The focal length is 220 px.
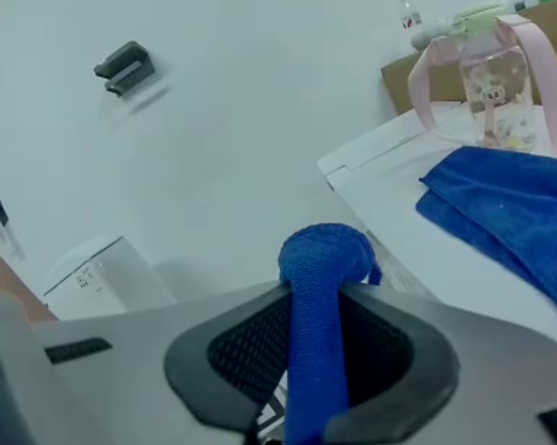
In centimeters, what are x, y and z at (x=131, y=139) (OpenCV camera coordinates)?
(-54.2, -26.9, 70.0)

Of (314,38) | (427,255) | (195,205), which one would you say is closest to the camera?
(427,255)

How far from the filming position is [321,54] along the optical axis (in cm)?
60.1

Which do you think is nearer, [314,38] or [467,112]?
[467,112]

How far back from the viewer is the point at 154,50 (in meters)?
0.576

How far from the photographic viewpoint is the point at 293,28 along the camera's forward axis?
56.2 cm

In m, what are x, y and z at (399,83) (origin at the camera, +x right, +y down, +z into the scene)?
(0.403, -0.464, 0.565)

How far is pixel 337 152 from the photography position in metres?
0.536

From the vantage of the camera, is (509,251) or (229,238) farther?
(229,238)

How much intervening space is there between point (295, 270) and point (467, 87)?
0.927 feet

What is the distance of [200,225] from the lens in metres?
0.837

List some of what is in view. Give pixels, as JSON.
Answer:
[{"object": "cloth", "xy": [325, 276]}]

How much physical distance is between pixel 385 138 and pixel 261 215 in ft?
1.727

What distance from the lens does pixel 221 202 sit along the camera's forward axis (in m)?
0.804

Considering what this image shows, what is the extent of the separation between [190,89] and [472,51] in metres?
0.771

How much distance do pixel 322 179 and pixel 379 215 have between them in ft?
1.817

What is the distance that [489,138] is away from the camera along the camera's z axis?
0.568 feet

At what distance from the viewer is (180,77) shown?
24.54 inches
